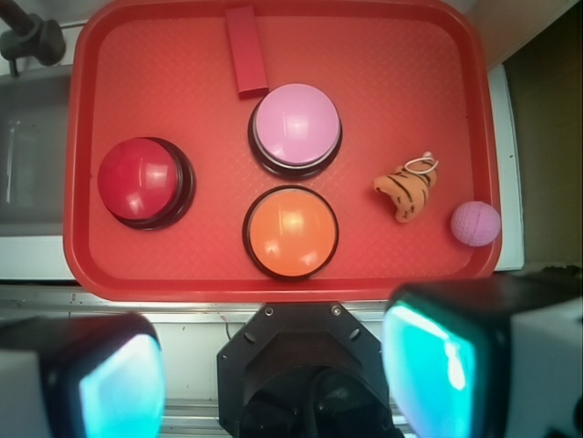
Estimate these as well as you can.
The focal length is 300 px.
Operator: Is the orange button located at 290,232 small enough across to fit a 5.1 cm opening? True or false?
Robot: False
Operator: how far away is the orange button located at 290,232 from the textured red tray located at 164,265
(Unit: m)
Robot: Around 0.125 m
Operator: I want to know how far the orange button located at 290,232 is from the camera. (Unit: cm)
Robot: Around 24.9 cm
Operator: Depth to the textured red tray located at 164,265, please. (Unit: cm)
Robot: Around 28.0 cm
